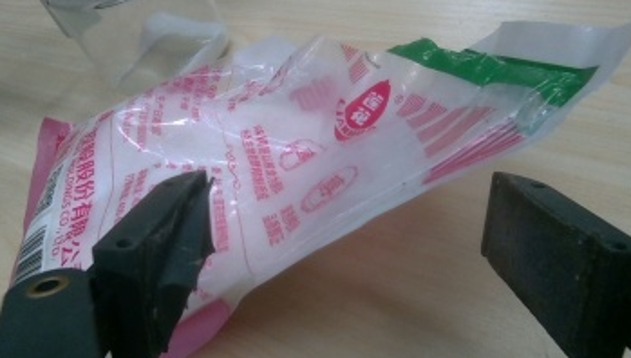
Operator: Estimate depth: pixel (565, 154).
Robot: The z-distance from the camera to pixel (565, 154) is 16.9 cm.
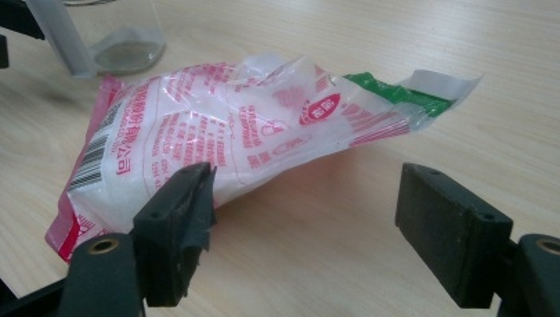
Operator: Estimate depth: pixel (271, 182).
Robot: The z-distance from the camera to pixel (271, 182) is 19.7 cm.
